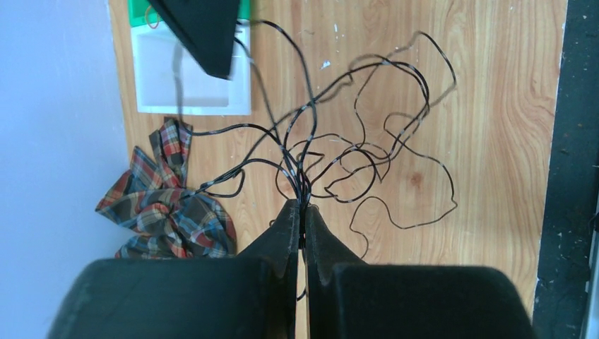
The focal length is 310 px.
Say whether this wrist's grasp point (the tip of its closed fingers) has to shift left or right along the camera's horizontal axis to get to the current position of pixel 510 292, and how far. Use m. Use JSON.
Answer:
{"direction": "right", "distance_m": 0.023}

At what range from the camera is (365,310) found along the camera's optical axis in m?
0.031

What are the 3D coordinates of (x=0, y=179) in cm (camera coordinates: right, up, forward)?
(-48.2, -1.0, 47.8)

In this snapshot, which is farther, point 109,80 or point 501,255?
point 109,80

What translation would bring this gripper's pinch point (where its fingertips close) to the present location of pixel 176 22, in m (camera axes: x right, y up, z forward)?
(-0.053, 0.081, -0.024)

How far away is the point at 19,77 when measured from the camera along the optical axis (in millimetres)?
488

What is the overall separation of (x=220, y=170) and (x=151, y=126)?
0.642 ft

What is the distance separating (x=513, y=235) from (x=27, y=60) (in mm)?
731

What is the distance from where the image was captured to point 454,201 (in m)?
0.319

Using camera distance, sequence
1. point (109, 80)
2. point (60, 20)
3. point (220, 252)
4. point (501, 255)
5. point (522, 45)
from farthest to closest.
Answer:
point (109, 80) > point (60, 20) > point (220, 252) > point (501, 255) > point (522, 45)

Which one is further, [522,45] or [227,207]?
[227,207]

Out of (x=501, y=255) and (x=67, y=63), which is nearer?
(x=501, y=255)

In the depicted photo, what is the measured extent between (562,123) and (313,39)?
0.889 feet

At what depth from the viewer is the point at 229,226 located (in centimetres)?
50.1

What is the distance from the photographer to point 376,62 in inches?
13.29

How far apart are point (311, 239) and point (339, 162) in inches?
11.40

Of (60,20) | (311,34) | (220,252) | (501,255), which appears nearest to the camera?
(501,255)

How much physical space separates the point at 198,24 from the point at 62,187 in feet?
1.917

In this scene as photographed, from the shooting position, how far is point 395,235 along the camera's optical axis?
1.182ft

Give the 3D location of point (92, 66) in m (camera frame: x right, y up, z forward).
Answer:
(-0.405, 0.203, 0.574)

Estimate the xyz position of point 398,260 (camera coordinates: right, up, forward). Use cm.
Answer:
(11.1, -10.6, 36.4)

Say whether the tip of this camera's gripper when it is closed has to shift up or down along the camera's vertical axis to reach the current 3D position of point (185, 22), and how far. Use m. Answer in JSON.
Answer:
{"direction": "up", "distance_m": 0.081}

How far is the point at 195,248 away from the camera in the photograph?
52.7cm

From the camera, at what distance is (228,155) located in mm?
485

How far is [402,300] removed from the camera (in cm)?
3.2

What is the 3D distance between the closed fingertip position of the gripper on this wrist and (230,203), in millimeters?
373

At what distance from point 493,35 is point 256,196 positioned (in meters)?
0.353
